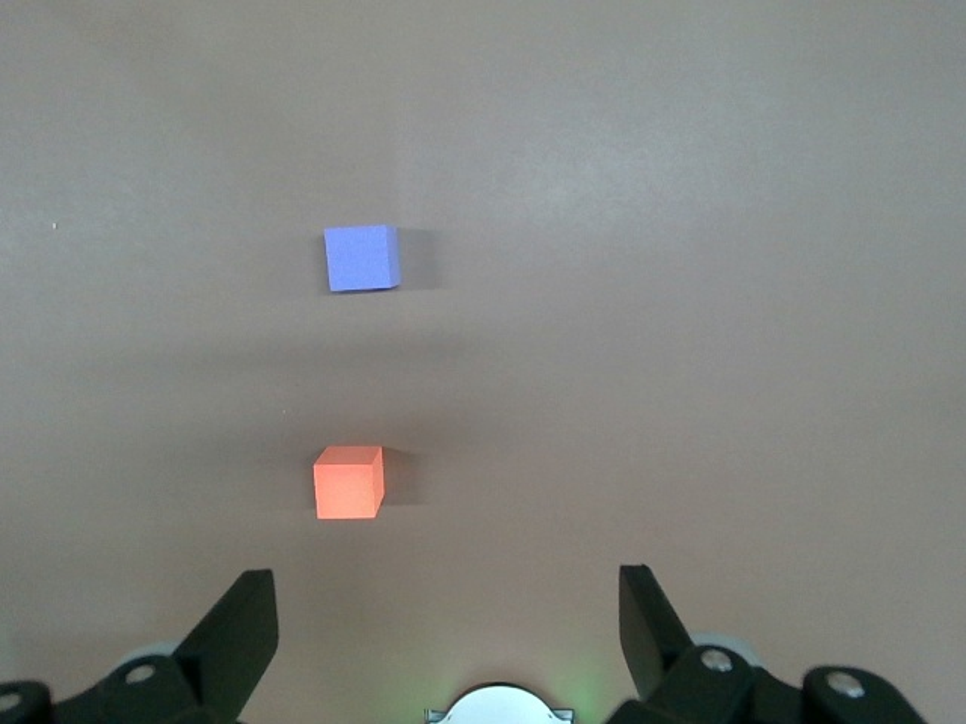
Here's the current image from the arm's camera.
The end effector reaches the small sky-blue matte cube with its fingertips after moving 0.107m left, 0.120m up and 0.413m forward.
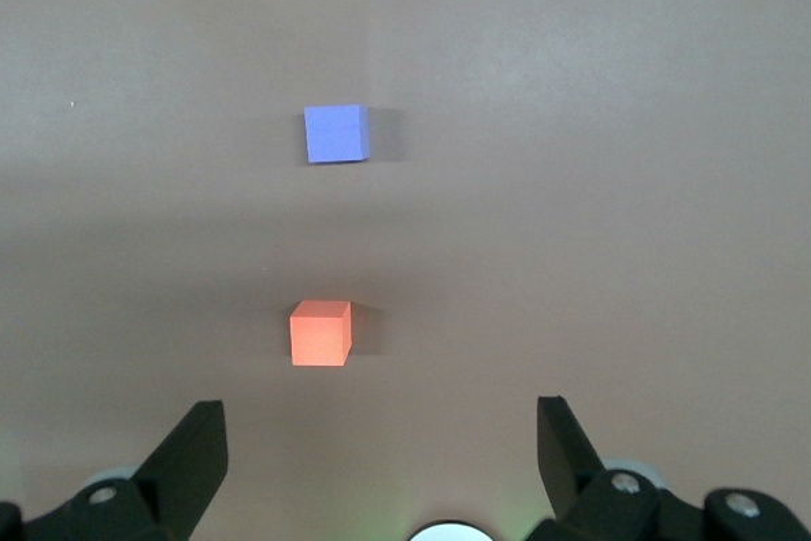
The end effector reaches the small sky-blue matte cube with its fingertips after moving 0.073m left, 0.106m up and 0.426m forward.
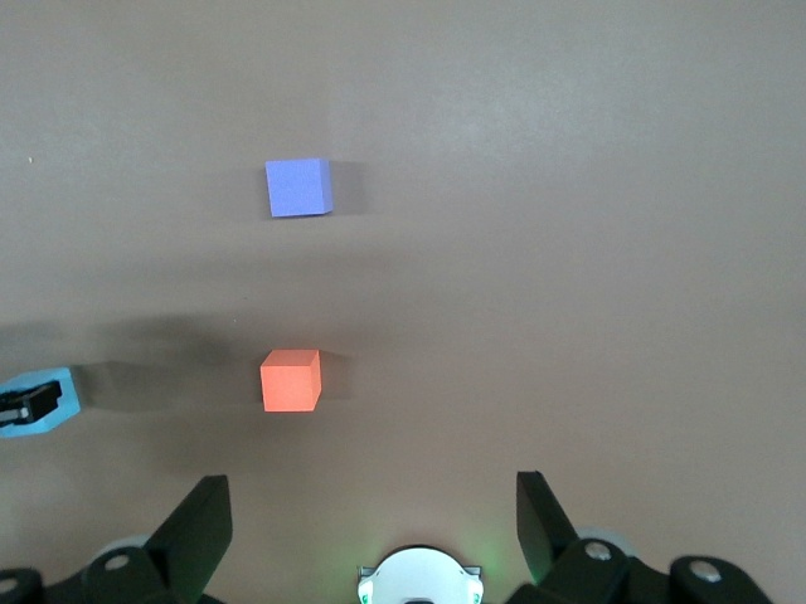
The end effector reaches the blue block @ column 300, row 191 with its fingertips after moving 0.102m left, 0.139m up and 0.391m forward.
